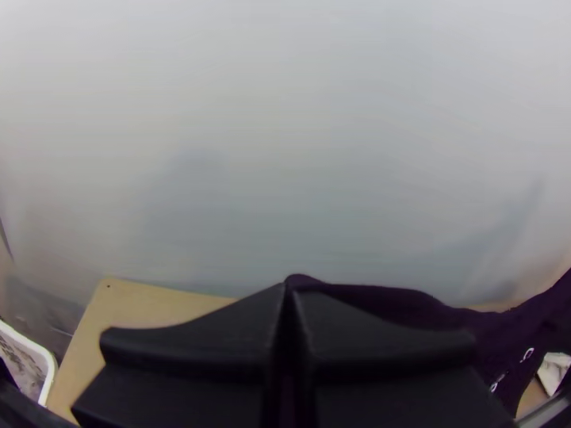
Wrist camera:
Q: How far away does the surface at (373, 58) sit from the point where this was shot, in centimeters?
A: About 31.3 centimetres.
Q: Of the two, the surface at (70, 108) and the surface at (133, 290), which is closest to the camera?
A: The surface at (70, 108).
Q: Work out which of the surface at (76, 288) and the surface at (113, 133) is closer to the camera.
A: The surface at (113, 133).
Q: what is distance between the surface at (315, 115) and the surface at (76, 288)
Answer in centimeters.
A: About 66.1 centimetres.
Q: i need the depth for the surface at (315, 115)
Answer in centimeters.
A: About 35.7 centimetres.
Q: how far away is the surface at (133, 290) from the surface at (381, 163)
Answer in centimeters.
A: About 51.7 centimetres.
